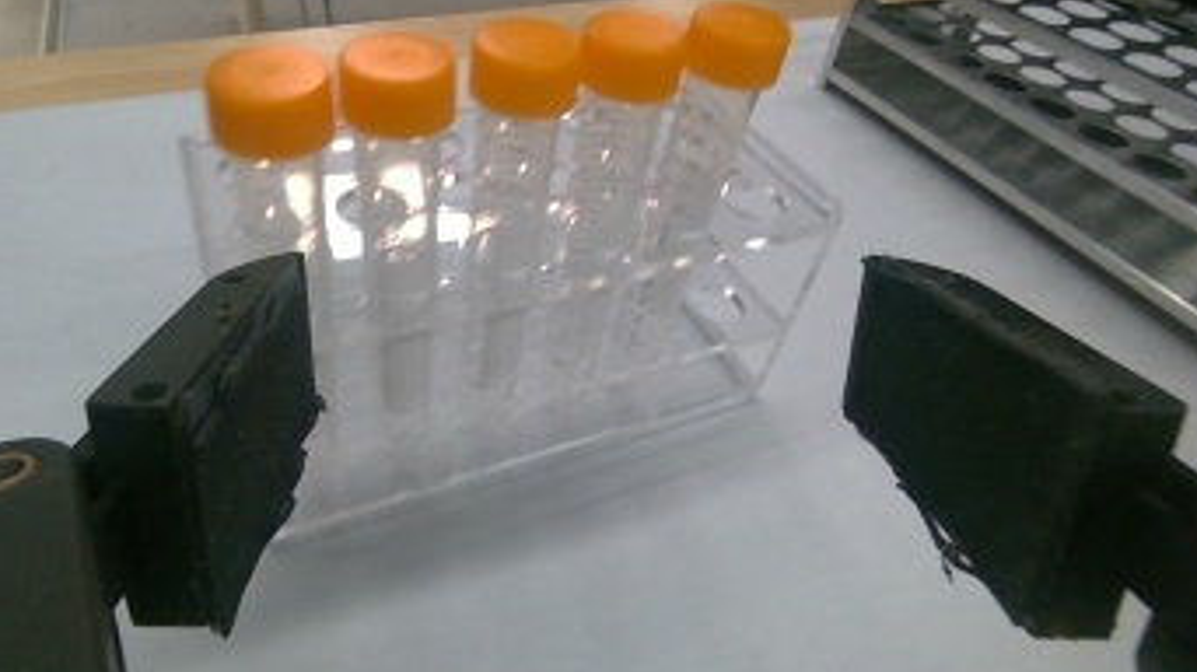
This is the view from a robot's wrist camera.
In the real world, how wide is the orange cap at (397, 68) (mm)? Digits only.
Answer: 19
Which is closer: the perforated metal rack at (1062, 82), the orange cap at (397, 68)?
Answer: orange cap
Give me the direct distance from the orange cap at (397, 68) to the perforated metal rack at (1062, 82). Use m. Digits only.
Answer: 0.318
